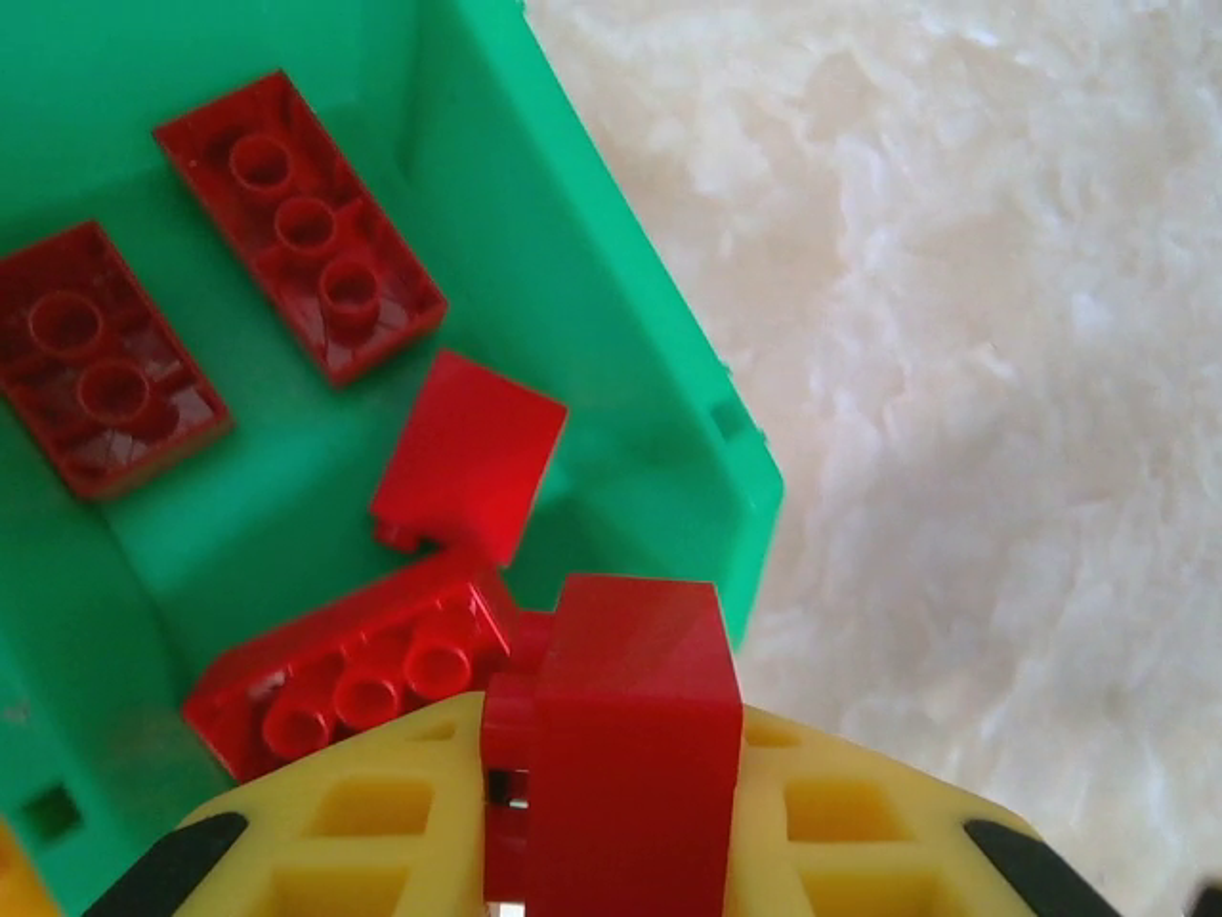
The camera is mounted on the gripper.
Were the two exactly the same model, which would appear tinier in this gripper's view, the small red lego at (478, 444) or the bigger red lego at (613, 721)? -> The small red lego
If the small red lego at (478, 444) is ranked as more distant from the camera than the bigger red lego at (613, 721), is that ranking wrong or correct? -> Correct
